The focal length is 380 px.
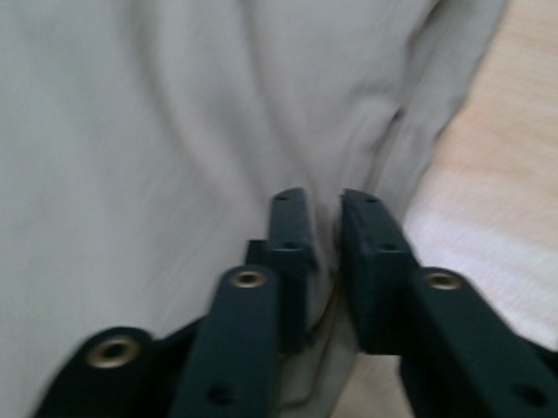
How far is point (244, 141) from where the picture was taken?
13.2cm

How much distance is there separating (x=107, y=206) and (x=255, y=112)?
0.197 ft

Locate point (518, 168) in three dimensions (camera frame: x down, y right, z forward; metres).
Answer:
(-0.014, 0.084, 0.129)

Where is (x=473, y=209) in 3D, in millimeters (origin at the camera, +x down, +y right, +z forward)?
(0, 65, 124)

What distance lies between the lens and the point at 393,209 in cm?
11.7

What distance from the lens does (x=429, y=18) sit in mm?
162

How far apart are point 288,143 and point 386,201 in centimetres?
3.9

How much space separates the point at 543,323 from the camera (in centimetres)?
10.6

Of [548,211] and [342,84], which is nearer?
[548,211]

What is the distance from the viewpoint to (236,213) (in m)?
0.12

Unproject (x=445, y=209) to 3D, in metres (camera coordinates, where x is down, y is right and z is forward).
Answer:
(0.000, 0.056, 0.125)

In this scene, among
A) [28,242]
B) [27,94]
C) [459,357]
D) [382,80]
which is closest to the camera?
[459,357]

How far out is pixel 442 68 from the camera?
148mm

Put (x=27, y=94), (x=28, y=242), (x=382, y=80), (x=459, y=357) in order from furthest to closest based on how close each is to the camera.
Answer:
(x=27, y=94) → (x=382, y=80) → (x=28, y=242) → (x=459, y=357)

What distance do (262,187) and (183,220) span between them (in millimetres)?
26

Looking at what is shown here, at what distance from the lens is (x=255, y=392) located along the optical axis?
4.8 cm

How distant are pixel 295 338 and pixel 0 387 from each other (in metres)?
0.08

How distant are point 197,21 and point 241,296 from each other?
0.487 feet

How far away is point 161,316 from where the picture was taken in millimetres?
99

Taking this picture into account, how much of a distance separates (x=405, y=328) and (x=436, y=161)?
3.07 inches

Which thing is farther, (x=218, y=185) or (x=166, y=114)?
(x=166, y=114)

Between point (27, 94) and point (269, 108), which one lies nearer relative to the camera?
point (269, 108)

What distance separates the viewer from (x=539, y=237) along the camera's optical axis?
0.12 metres
